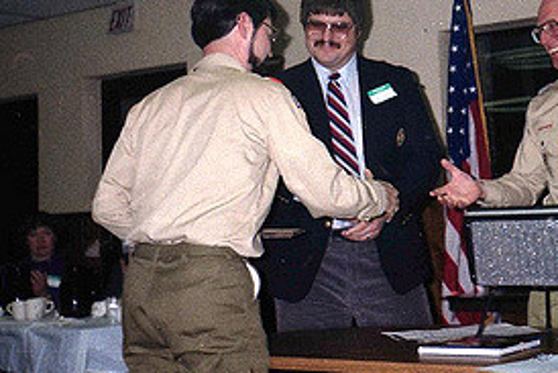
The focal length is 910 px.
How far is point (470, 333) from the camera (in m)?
1.952
